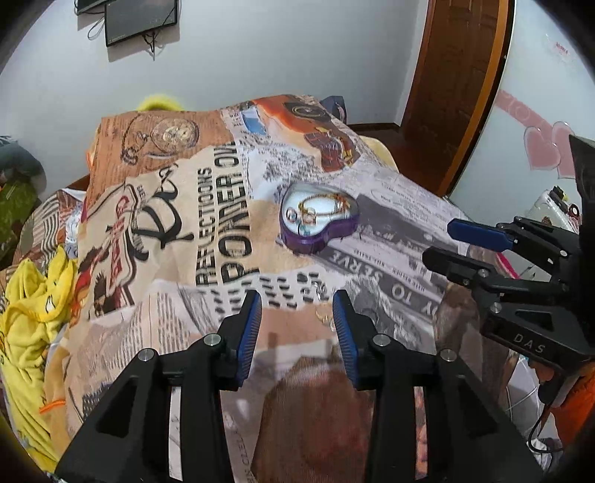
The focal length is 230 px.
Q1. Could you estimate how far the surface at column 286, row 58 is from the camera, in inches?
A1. Roughly 43.8 inches.

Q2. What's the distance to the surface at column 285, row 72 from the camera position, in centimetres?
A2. That's 119.3 centimetres.

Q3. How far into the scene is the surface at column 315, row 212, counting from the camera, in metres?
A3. About 0.282 metres.

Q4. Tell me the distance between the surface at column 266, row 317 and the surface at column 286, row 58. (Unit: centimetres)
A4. About 152.5 centimetres, straight-line.

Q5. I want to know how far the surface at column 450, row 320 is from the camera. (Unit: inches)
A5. About 7.8 inches from the camera.

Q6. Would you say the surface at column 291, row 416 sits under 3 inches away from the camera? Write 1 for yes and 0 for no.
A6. 0

